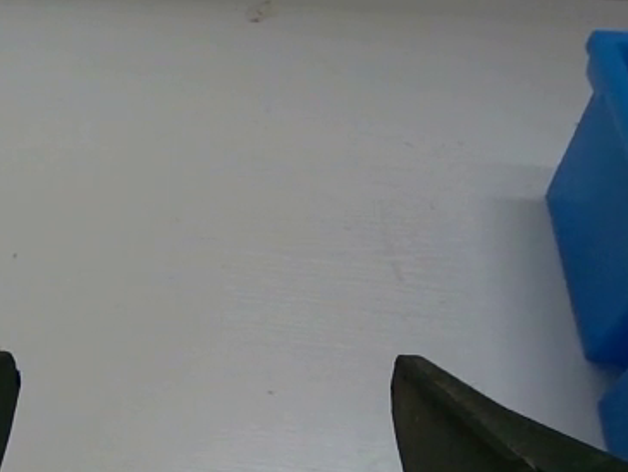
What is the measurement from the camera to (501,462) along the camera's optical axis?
9.0 centimetres

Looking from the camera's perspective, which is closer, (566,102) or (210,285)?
(210,285)

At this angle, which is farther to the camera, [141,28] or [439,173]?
[141,28]

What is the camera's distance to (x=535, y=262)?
431 millimetres

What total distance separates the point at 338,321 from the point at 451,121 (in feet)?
0.646

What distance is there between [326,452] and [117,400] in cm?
11.2

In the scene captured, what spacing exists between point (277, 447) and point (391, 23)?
1.258 feet

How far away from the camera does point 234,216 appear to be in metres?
0.435

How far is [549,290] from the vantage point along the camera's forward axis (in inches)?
16.48

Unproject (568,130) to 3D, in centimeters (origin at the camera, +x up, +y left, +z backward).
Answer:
(7.4, -17.9, -51.4)

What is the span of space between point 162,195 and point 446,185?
0.188 m

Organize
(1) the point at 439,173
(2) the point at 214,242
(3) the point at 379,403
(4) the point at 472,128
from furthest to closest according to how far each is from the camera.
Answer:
(4) the point at 472,128 → (1) the point at 439,173 → (2) the point at 214,242 → (3) the point at 379,403

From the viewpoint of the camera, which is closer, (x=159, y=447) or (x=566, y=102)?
(x=159, y=447)

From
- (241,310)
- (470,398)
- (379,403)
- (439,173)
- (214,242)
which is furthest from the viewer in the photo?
(439,173)

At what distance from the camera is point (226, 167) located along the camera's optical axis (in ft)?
1.519

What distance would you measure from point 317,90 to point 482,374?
252 millimetres

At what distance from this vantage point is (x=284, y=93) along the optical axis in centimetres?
51.7

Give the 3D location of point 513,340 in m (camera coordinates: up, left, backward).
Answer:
(-0.059, -0.111, -0.393)

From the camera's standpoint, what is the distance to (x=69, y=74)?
516 mm

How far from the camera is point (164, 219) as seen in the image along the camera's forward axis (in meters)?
0.428

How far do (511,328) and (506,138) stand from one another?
0.161 metres

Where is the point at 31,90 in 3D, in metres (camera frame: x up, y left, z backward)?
(0.111, 0.215, -0.501)

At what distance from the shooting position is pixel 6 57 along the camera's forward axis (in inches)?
20.64
